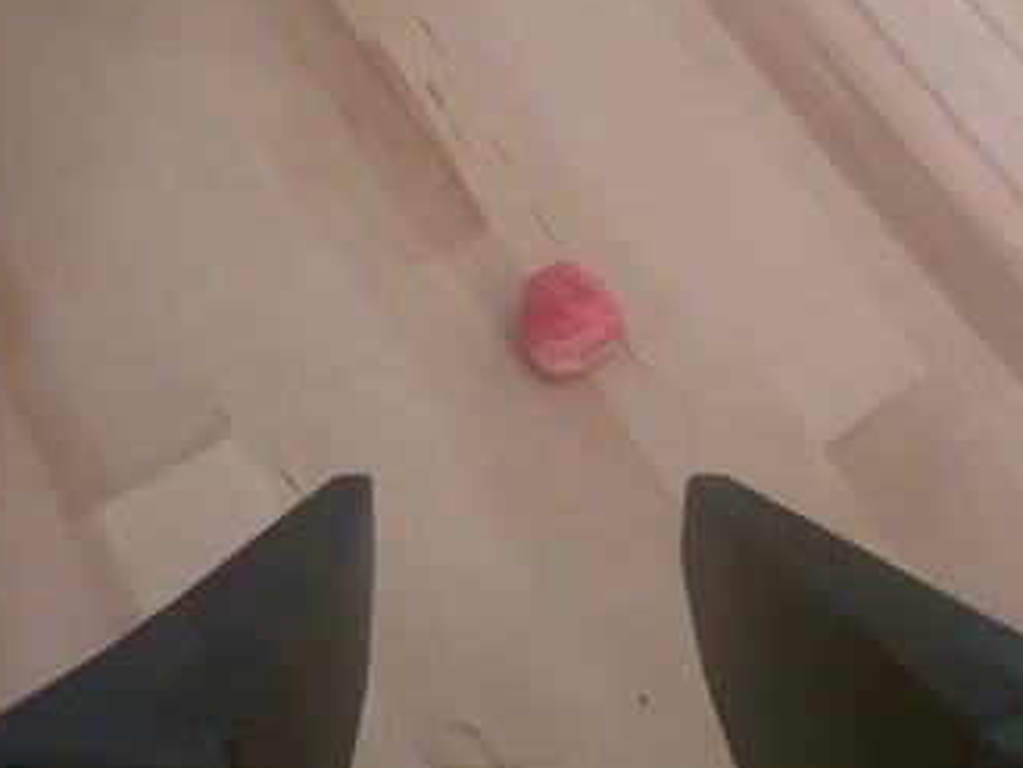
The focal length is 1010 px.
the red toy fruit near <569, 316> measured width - 0.028 m
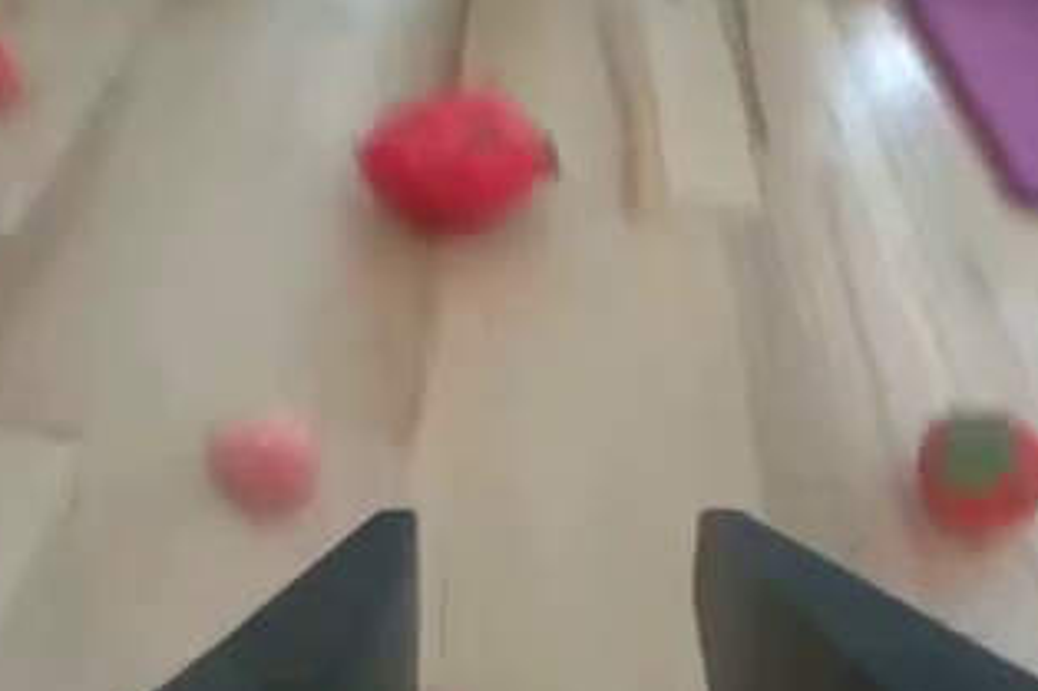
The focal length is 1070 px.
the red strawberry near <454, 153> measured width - 0.059 m
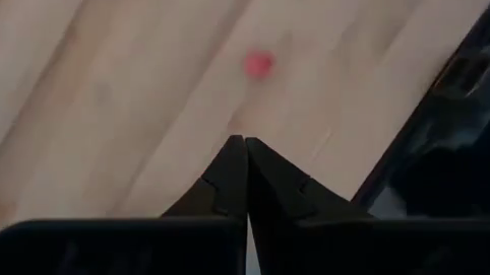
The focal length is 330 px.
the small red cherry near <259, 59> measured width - 0.028 m
